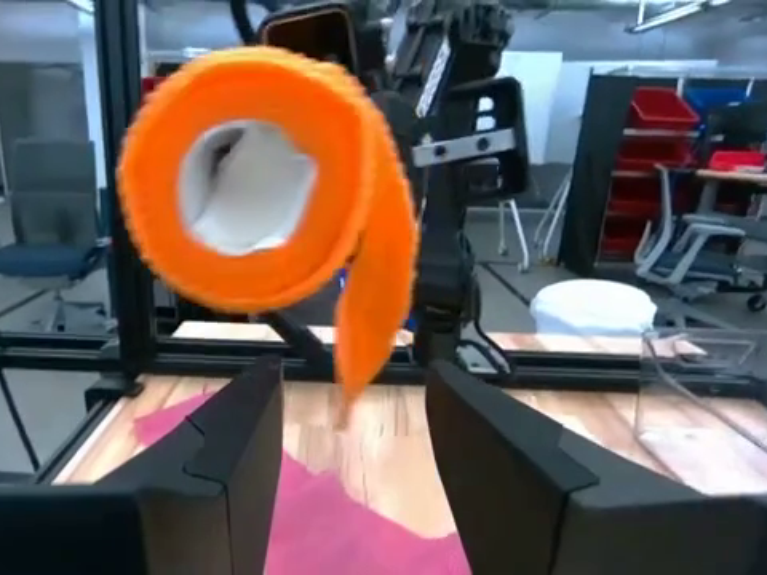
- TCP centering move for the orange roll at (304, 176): Left: 1.1 cm; up: 4.3 cm.
